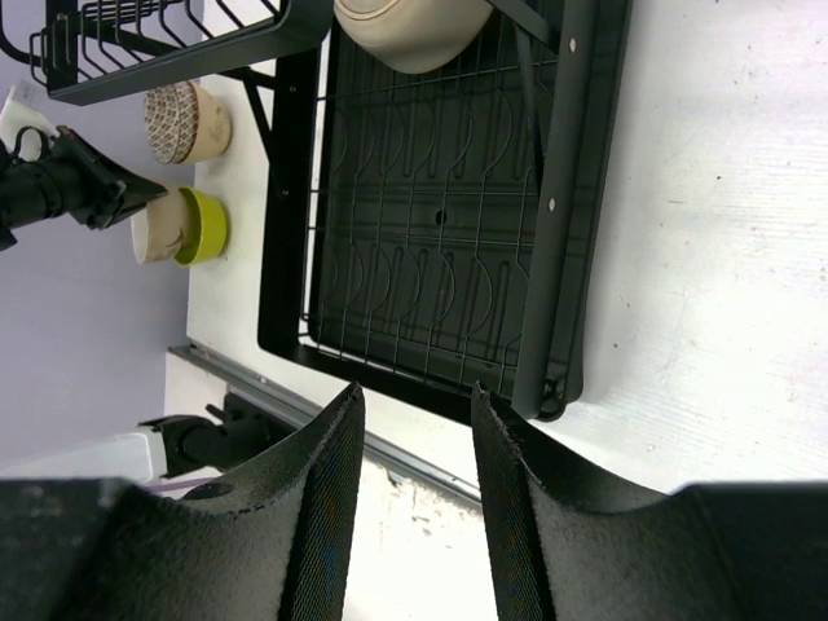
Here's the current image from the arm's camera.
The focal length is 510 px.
Distance the end effector must still advance to come level with the dish rack at x=432, y=225? Tell me briefly.

About 27.7 cm, forward only.

How far left or right should I steer the arm to line up with the dish rack at x=432, y=225? Tell me briefly.

Best guess: 0.8 cm to the right.

